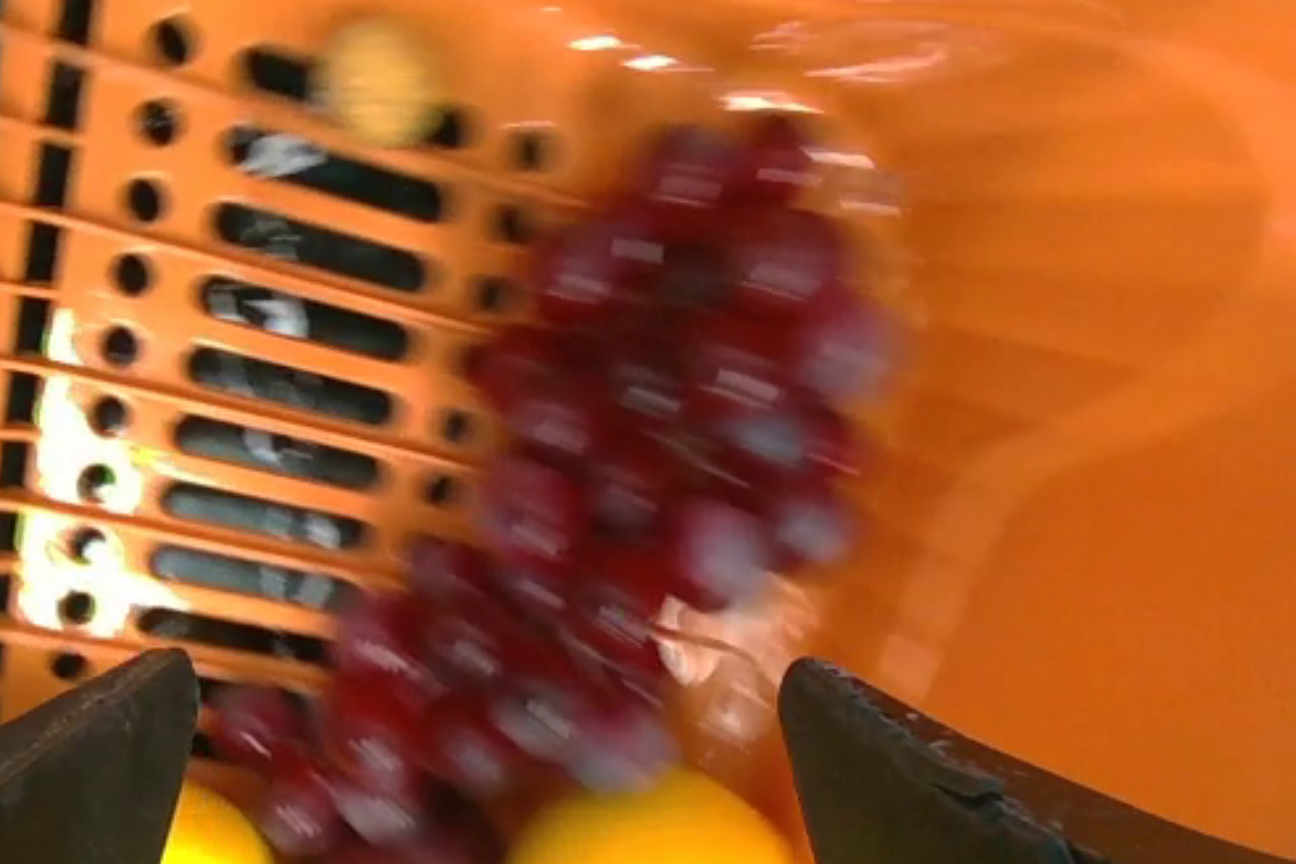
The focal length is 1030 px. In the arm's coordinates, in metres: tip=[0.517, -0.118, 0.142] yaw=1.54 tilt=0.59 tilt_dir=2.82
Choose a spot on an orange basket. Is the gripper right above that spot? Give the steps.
Orange basket: at (156, 406)
Where the gripper would land: (414, 509)
Gap right in the image ≈ -0.056 m
Gap up in the image ≈ 0.024 m
Image right, in the arm's axes = (cos(yaw), sin(yaw)) = (cos(1.54), sin(1.54)) = (0.031, 1.000)
Image up, in the arm's axes = (-sin(yaw), cos(yaw)) = (-1.000, 0.031)
Move = gap right × image right + gap up × image up = -0.056 × (0.031, 1.000) + 0.024 × (-1.000, 0.031) = (-0.026, -0.055) m
New position = tip + move = (0.517, -0.118) + (-0.026, -0.055) = (0.491, -0.173) m
Length of the move = √((-0.026)² + (-0.055)²) = 0.061 m
Lined up (within 0.02 m)? 0.061 ≥ 0.02, so no
